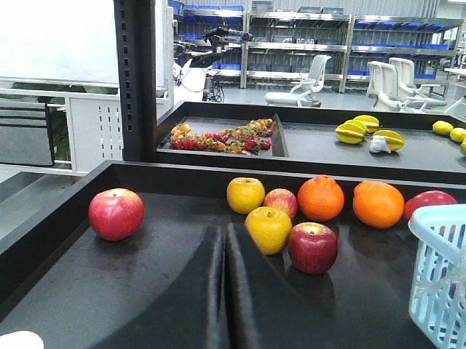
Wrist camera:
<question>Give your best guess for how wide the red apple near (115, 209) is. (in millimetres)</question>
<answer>About 92 millimetres across.</answer>
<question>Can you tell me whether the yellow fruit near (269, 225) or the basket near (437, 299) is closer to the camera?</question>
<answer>That would be the basket.</answer>
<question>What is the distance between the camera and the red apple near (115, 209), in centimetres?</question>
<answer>Its depth is about 61.5 centimetres.</answer>
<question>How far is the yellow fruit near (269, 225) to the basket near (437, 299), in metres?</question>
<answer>I'd say 0.259 metres.</answer>
